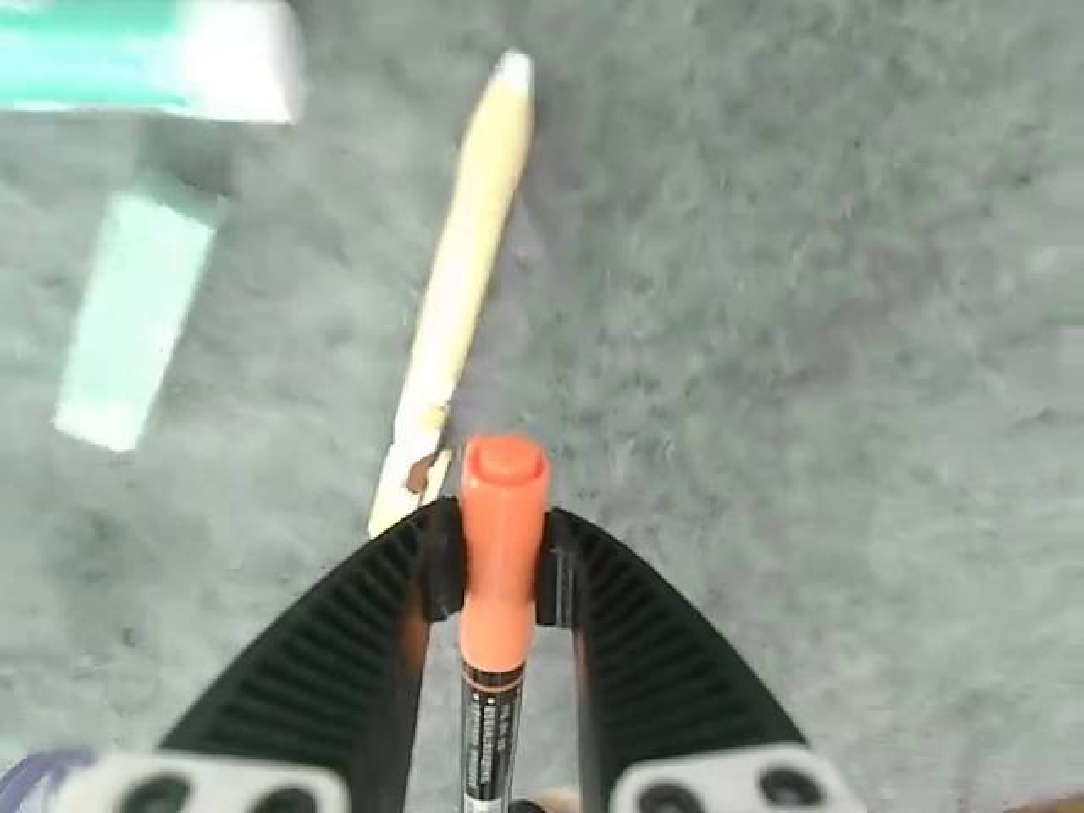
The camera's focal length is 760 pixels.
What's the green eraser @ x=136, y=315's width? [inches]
0.8 inches
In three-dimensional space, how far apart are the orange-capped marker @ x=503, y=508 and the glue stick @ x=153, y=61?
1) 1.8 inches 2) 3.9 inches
2
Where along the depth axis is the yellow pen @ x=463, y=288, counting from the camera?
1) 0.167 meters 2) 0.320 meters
1
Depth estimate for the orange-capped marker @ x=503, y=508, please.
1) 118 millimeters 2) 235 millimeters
1
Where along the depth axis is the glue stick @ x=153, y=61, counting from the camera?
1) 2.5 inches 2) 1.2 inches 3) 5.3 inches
3
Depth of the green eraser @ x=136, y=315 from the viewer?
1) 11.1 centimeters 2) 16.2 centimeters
2
